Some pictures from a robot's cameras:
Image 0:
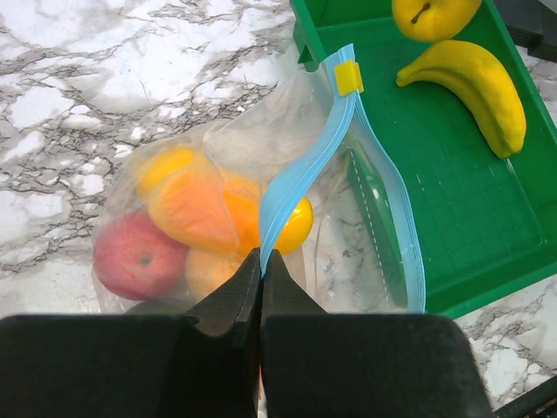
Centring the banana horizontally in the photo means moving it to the left.
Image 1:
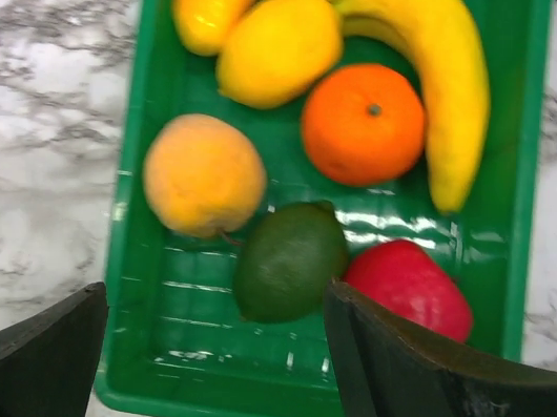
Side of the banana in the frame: right.
